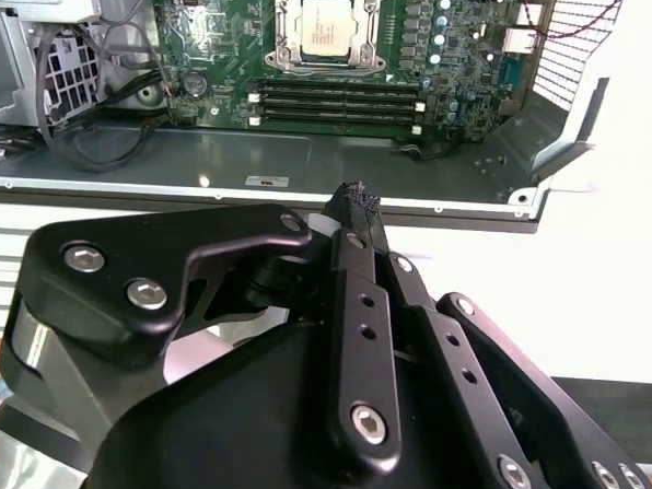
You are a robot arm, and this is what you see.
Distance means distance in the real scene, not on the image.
Prompt: Report the point-to-point distance between pixel x=79, y=314 and pixel x=184, y=386. Tell me briefly.
Response: Around 2.1 cm.

Prompt: What is the depth value of pixel x=184, y=386? Tell me briefly.
Response: It's about 6.7 cm away.

Prompt: Estimate the camera's range to pixel x=493, y=233. Tell me briefly.
Response: 28.8 cm from the camera.

Prompt: Identify the one closer to the camera: pixel x=147, y=243 or pixel x=288, y=147. Tell me briefly.
Response: Pretty sure it's pixel x=147, y=243.

Prompt: distance camera pixel x=79, y=314
Tell me briefly.
Response: About 6.8 cm.

Prompt: Camera distance of pixel x=520, y=359? Tell me briefly.
Response: The depth is 10.8 cm.

Prompt: Give the depth of pixel x=169, y=71 relative to the camera. Tell me briefly.
Response: The camera is 37.6 cm from pixel x=169, y=71.

Prompt: Distance, pixel x=288, y=147 to pixel x=147, y=243? Tell me briefly.
Response: Straight line: 29.9 cm.

